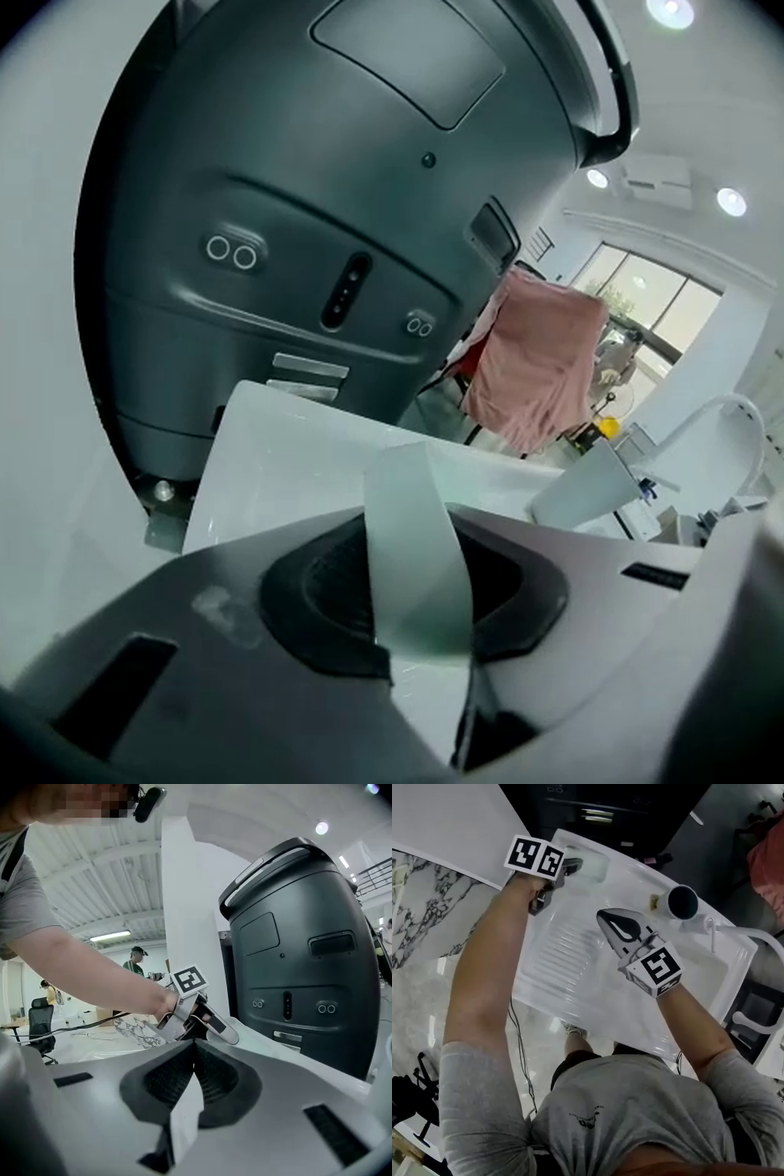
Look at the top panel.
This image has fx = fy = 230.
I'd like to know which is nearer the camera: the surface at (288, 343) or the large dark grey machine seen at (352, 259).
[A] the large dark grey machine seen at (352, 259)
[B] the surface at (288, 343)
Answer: [A]
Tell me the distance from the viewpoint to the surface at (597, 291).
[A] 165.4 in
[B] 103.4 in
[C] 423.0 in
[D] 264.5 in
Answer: [A]
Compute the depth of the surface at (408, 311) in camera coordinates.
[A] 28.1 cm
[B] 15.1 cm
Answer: [A]
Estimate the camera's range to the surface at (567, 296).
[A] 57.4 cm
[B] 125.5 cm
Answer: [A]
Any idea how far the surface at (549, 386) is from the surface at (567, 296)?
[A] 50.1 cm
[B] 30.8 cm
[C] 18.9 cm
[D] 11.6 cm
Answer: [B]
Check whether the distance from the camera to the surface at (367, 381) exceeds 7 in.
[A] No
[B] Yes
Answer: [B]
